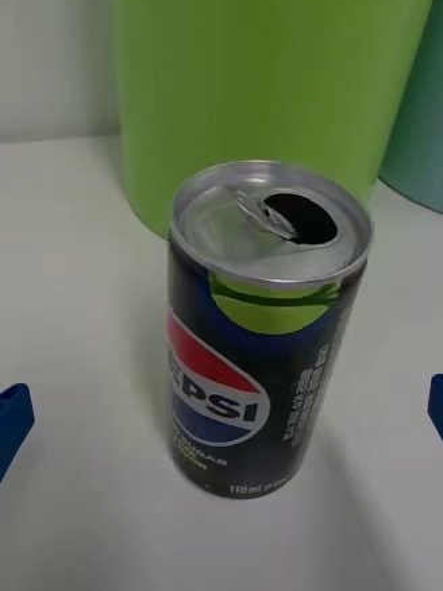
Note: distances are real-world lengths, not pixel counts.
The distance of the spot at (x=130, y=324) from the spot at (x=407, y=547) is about 13.8 cm.
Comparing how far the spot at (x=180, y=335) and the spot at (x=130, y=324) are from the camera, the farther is the spot at (x=130, y=324).
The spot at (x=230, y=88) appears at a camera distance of 21.2 cm.
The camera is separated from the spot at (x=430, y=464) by 19.8 cm.
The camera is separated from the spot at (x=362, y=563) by 17.2 cm.
